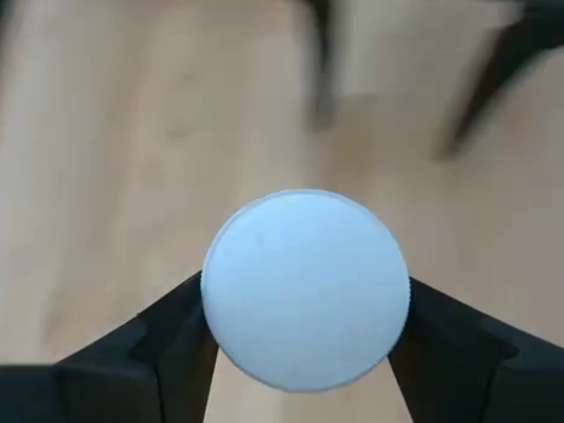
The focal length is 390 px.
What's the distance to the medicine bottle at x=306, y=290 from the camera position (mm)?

84

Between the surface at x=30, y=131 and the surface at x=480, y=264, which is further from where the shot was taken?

surface at x=30, y=131

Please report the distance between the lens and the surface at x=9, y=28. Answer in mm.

355

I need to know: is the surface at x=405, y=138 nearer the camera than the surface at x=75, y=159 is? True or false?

True.

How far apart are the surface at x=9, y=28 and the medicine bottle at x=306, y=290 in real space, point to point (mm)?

421

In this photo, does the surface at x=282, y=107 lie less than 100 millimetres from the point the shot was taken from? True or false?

False.

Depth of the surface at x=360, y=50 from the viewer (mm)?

291

